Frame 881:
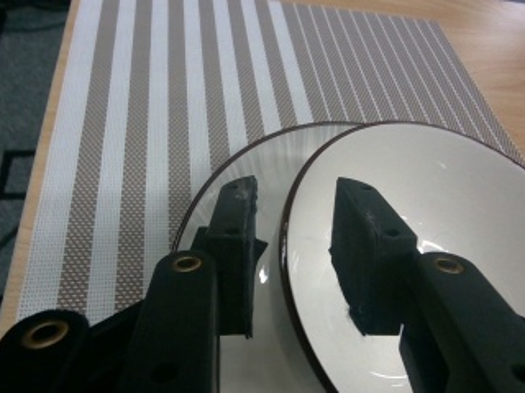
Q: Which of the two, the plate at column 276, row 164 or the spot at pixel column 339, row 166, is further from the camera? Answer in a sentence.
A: The farther one is the plate at column 276, row 164.
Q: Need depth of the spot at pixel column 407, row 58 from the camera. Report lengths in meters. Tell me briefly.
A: Close to 0.290 metres.
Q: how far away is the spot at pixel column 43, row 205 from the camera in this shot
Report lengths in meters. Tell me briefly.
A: 0.167 metres from the camera.
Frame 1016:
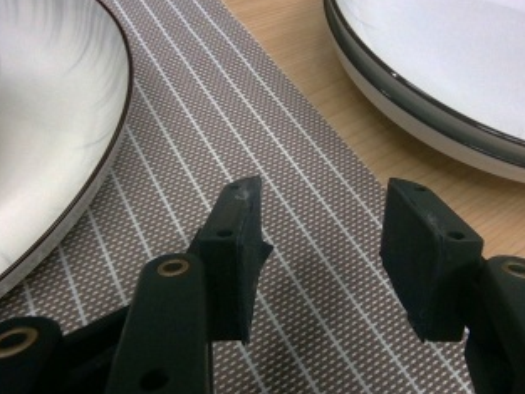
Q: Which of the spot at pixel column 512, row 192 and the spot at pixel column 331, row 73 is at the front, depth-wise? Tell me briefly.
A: Looks like the spot at pixel column 512, row 192.
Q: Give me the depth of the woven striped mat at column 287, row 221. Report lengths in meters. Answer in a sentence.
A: I'd estimate 0.134 metres.
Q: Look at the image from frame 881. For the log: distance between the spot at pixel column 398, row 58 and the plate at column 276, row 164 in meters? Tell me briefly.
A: About 0.178 metres apart.
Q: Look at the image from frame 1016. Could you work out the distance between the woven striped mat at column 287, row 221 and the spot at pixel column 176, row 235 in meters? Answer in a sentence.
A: I'd say 0.040 metres.
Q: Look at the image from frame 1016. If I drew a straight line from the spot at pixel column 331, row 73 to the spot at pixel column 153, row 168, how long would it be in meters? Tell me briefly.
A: Roughly 0.096 metres.
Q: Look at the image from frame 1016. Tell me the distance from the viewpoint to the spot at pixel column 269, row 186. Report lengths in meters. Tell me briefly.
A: Looks like 0.142 metres.
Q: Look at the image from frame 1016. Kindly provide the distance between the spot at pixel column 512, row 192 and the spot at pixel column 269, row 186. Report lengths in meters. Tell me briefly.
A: Best guess: 0.099 metres.
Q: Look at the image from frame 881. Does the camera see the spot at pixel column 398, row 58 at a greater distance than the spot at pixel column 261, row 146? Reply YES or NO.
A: YES
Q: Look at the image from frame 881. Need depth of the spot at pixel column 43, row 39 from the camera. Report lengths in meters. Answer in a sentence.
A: The depth is 1.079 metres.
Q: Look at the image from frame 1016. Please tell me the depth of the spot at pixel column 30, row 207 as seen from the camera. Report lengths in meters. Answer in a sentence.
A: It's 0.132 metres away.
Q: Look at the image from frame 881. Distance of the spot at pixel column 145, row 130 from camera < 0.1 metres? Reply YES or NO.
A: NO
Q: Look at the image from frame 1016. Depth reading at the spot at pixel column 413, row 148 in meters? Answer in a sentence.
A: The spot at pixel column 413, row 148 sits about 0.152 metres away.
